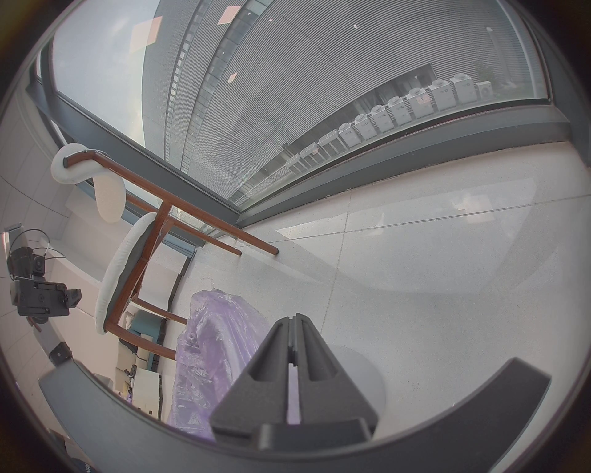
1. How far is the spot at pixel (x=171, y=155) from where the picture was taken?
0.634m
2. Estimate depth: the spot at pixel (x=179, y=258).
2.473m
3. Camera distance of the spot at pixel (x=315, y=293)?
0.352m
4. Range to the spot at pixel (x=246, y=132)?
0.452m
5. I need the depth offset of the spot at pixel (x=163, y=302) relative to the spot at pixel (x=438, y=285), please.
2.196m
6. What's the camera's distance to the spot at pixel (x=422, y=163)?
0.265m
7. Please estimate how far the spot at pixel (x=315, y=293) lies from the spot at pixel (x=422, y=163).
0.375m
